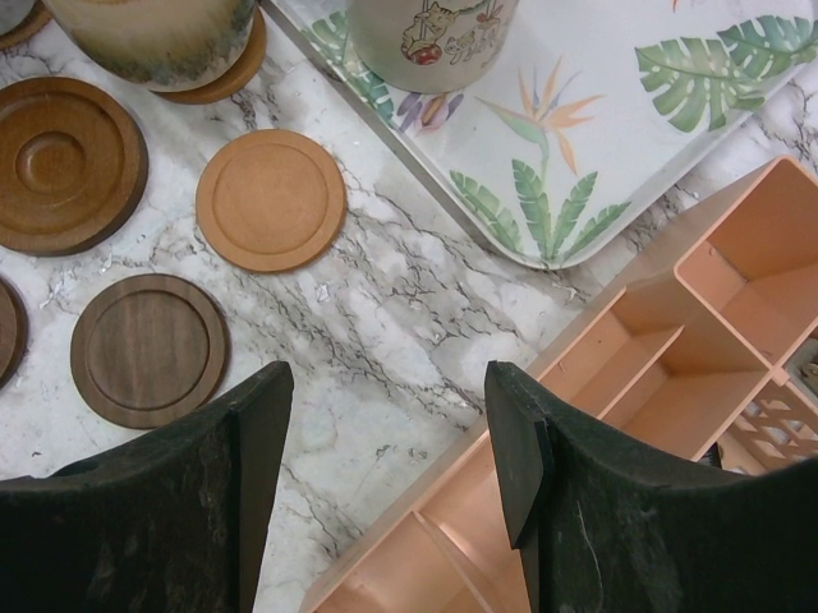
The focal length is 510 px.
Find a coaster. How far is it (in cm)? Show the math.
Position in the image: (271, 194)
Edges: (197, 201), (345, 201)
Size in the image = 345 - 197 = 148 px
Physical size ≈ 8.9 cm
Depth = focal length * physical size / size in the image = 510 * 8.9 / 148 = 30.7 cm
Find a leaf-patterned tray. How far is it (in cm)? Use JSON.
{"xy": [606, 96], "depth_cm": 32.3}
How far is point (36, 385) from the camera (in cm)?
28.7
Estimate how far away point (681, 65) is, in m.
0.329
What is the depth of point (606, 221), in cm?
31.0
